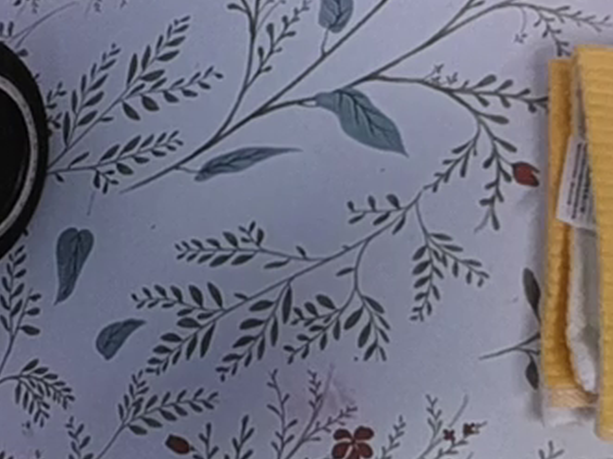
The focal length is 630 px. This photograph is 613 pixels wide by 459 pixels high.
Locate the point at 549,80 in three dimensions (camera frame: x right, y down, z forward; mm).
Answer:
(85, -51, 206)

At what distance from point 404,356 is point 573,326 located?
5.5 cm

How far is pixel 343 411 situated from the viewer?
0.205 meters

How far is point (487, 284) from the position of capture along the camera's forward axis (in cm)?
20.2

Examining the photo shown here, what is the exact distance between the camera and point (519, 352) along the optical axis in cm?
19.4

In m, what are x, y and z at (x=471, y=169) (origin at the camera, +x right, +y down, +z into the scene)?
(0.057, -0.020, 0.211)

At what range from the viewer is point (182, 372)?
0.732ft

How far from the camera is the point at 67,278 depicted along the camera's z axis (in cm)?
24.5

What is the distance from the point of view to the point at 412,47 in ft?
0.744

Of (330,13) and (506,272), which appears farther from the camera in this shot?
(330,13)

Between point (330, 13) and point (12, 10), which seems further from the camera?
point (12, 10)

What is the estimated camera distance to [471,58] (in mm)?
219

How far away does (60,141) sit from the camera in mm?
262

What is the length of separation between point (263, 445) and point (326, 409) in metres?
0.026

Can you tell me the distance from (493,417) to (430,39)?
5.36 inches

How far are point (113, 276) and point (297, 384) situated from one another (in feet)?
0.277

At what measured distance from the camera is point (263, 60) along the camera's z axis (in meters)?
0.242

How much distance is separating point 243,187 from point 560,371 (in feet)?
0.420

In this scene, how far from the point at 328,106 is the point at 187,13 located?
81 millimetres

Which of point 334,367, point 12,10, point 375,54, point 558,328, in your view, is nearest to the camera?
point 558,328

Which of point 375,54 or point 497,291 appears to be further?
point 375,54

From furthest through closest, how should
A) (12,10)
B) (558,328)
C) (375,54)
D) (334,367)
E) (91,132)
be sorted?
(12,10) > (91,132) > (375,54) > (334,367) > (558,328)

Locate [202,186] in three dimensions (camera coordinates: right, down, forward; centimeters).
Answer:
(-3.9, -1.6, 23.7)
